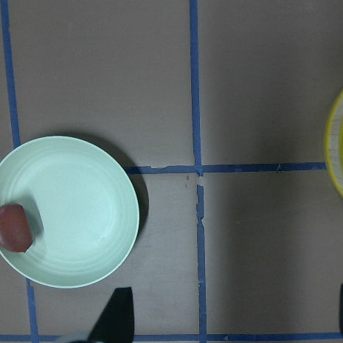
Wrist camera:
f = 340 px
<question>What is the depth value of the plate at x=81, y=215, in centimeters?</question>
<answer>Around 46.4 cm</answer>
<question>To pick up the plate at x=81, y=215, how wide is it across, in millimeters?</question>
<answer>Around 200 mm</answer>
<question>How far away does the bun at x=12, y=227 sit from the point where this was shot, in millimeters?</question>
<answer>Around 430 mm</answer>
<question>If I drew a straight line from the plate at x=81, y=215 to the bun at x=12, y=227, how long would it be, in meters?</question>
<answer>Around 0.082 m</answer>
